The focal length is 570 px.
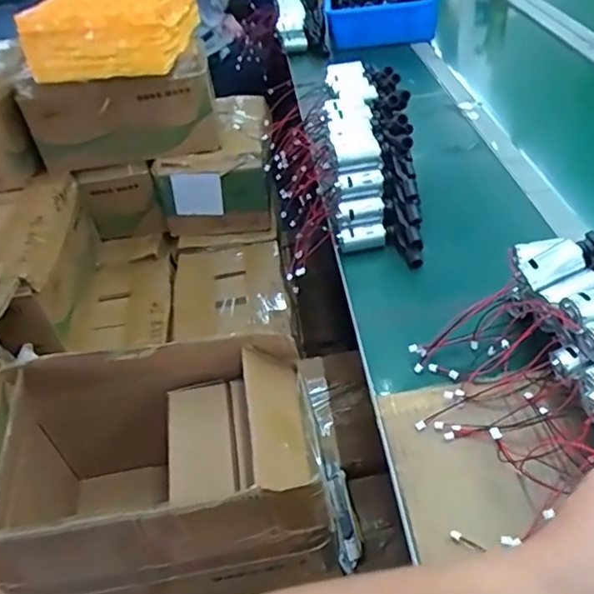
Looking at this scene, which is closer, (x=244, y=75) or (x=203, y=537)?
(x=203, y=537)

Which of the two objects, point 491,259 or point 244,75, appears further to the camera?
point 244,75

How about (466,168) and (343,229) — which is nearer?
(343,229)

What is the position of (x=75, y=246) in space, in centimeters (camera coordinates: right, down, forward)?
(-43.3, -9.9, 114.6)

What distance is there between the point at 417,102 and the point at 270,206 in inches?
15.14

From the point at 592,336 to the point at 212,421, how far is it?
0.47 m

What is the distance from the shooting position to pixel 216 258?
4.075 ft

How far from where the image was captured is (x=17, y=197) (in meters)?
1.16

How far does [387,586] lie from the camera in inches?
13.53

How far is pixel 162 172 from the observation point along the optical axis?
1181mm

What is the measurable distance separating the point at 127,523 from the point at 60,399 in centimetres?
26.3

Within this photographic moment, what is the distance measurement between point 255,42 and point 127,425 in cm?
127.0

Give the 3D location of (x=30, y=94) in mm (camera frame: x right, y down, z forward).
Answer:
(-489, -373, 1086)

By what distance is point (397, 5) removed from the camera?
4.605ft

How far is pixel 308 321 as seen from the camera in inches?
54.07

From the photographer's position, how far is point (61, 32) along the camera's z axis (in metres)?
0.95

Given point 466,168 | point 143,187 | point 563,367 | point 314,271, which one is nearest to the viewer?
point 563,367

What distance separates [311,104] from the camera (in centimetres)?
98.3

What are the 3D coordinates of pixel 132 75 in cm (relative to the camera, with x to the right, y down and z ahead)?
(-28.9, -39.2, 103.3)

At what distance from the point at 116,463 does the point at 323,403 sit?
31.7 cm

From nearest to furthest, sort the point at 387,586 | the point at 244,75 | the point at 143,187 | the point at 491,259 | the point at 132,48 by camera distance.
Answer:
1. the point at 387,586
2. the point at 491,259
3. the point at 132,48
4. the point at 143,187
5. the point at 244,75

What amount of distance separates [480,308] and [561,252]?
3.83 inches

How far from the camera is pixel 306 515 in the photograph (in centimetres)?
54.8
